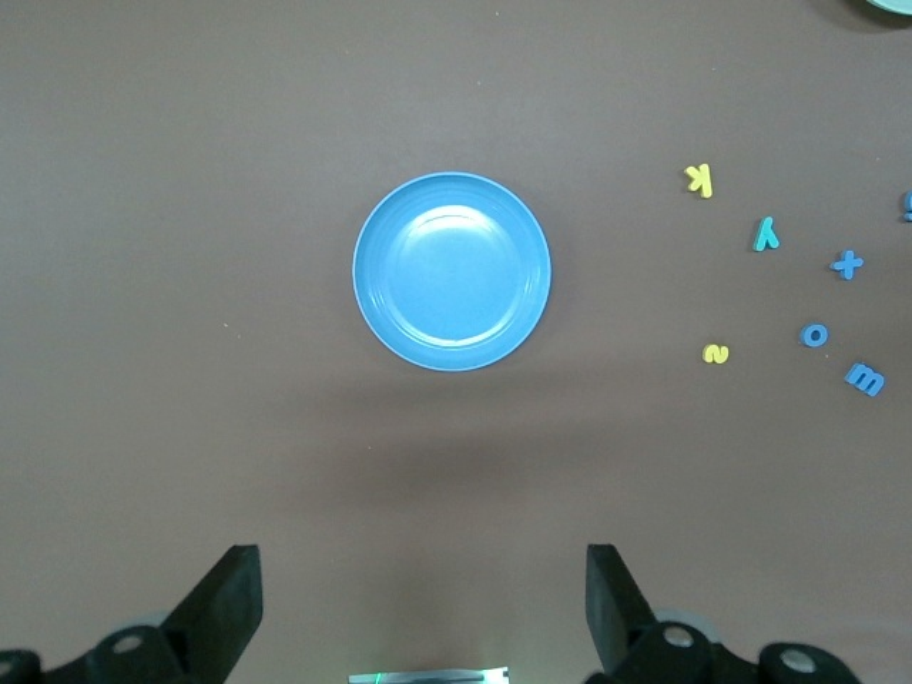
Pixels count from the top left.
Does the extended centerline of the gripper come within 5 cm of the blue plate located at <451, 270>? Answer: no
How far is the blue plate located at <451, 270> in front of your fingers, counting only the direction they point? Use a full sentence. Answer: Counting only the direction the gripper points, the blue plate located at <451, 270> is ahead of the jaw tips by 41.3 cm.
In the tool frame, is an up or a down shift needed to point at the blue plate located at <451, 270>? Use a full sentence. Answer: For pointing at the blue plate located at <451, 270>, the required vertical shift in the gripper's frame is up.
